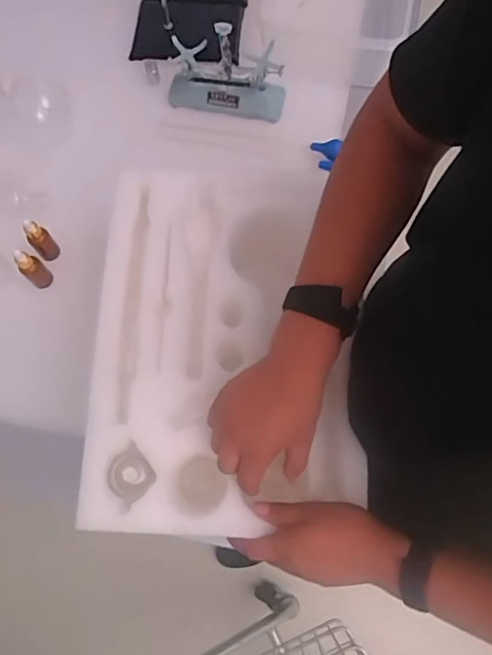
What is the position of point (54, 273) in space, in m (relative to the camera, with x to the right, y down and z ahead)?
(-0.300, -0.084, 0.801)

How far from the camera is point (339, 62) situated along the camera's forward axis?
844 mm

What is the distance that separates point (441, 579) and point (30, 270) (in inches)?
25.06

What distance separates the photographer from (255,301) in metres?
0.613

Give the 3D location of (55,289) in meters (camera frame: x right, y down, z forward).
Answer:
(-0.299, -0.060, 0.802)

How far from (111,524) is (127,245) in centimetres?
32.1

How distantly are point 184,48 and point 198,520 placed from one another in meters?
0.715

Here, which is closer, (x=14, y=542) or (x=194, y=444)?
(x=194, y=444)

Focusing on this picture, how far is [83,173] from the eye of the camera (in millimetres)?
794

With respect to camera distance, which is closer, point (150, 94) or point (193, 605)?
point (150, 94)

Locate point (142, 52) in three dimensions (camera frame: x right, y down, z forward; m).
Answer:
(-0.183, -0.486, 0.904)

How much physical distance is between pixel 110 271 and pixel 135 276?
0.101 feet

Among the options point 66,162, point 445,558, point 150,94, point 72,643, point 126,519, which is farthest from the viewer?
point 72,643

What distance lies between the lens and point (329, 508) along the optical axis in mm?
515

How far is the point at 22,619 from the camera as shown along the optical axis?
135.9 centimetres

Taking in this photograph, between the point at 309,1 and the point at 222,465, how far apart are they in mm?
844

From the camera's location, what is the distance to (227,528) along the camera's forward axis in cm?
53.4

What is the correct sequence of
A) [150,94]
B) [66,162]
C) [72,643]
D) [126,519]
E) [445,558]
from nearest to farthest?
[445,558] < [126,519] < [66,162] < [150,94] < [72,643]

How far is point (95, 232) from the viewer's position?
2.657ft

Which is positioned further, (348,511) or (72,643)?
(72,643)

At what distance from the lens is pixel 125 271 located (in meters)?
0.622

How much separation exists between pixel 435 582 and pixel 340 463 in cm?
14.3

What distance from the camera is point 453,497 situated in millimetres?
589
